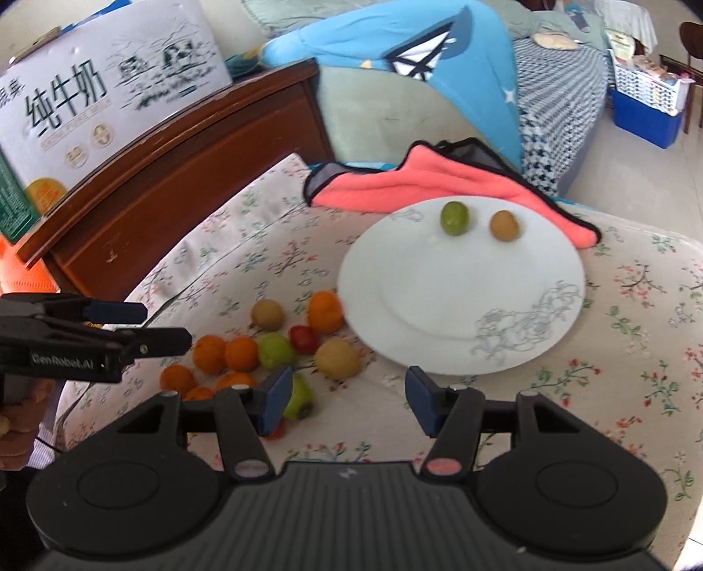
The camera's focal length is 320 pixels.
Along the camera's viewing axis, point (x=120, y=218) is 32 centimetres out.
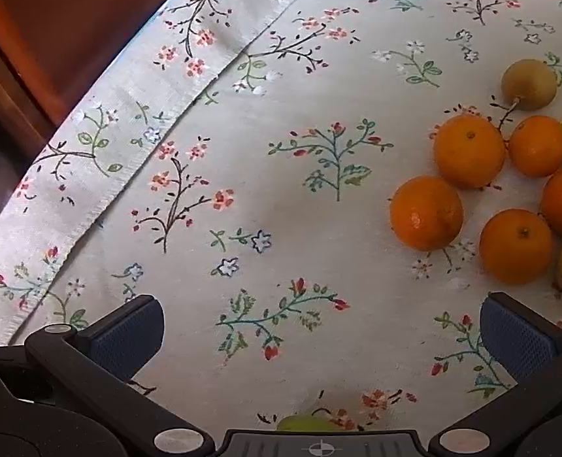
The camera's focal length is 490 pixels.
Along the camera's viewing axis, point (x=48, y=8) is 21 centimetres out.
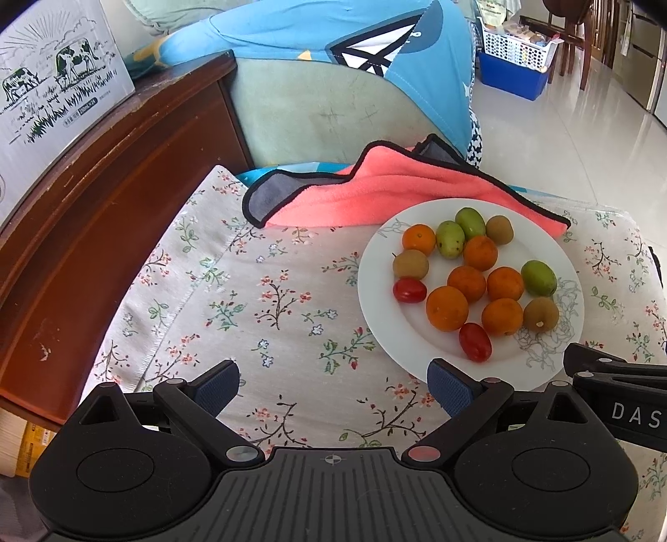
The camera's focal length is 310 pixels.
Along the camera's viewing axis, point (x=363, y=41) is 26 centimetres out.
